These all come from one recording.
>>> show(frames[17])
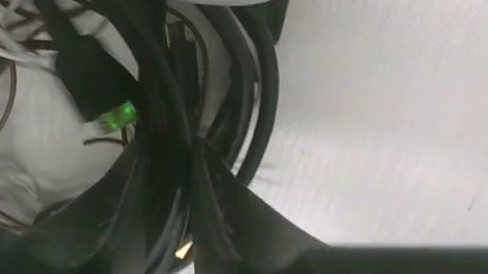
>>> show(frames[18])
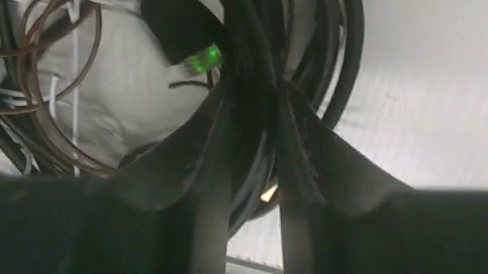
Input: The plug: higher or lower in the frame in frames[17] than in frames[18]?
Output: lower
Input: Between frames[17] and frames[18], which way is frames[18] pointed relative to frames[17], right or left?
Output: left
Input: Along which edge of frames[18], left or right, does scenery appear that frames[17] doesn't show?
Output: left
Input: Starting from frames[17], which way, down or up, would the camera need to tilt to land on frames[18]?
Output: down
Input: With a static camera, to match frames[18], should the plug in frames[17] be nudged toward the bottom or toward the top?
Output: toward the top
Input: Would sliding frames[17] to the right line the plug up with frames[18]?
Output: yes
